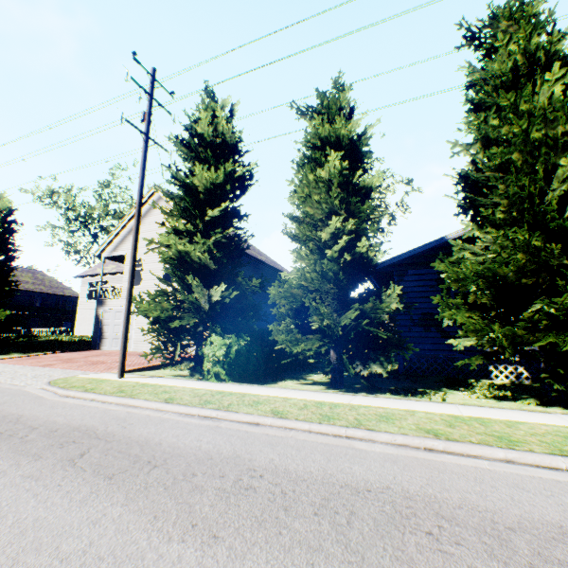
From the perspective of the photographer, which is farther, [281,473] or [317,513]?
[281,473]

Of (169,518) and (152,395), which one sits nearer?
(169,518)

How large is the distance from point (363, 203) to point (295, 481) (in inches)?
358

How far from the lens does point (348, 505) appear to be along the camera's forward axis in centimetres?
274

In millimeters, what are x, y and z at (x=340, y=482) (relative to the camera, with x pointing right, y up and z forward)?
(599, -2113, 3189)

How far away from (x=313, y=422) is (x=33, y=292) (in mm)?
60569

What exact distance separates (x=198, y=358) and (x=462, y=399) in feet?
27.9

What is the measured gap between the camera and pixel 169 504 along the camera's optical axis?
8.82 feet

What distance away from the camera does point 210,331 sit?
1084 centimetres

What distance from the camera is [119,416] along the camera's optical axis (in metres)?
5.70

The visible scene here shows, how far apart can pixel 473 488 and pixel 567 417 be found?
4575mm

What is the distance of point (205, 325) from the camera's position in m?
11.9

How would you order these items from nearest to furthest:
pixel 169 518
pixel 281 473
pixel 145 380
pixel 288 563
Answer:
pixel 288 563, pixel 169 518, pixel 281 473, pixel 145 380

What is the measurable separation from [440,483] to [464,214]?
8565 mm

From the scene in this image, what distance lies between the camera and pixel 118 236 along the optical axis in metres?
22.2

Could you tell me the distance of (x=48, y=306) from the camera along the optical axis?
2020 inches

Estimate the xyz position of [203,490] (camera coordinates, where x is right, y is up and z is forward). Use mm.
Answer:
(-794, -2030, 2941)

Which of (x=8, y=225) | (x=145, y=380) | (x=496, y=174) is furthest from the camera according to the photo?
(x=8, y=225)

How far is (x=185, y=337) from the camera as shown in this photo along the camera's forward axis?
1290cm

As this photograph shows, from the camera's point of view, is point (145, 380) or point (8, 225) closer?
point (145, 380)

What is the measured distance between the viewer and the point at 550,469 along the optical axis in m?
3.67

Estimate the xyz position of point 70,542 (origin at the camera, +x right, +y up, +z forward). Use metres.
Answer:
(-1.54, -1.86, 2.15)

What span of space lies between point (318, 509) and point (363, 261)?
758cm
